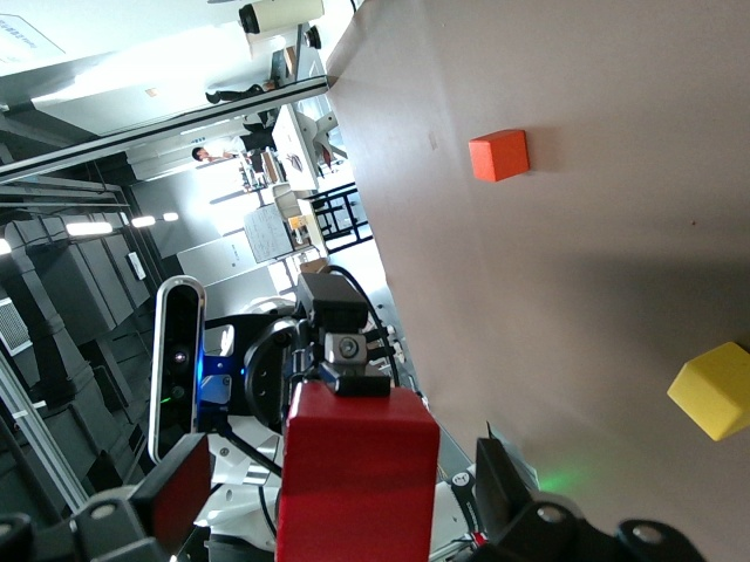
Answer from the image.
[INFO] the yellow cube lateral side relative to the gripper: Right.
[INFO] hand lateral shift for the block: Right 0.4 centimeters.
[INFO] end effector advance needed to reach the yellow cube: 17.3 centimeters.
